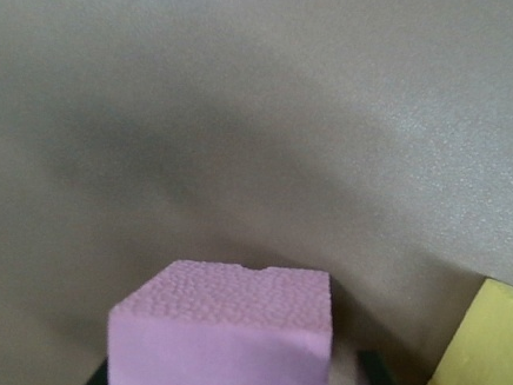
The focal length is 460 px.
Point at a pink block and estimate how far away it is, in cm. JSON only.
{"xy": [218, 347], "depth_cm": 11.3}
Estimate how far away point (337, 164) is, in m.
0.17
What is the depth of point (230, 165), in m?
0.17
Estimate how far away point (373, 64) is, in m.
0.16
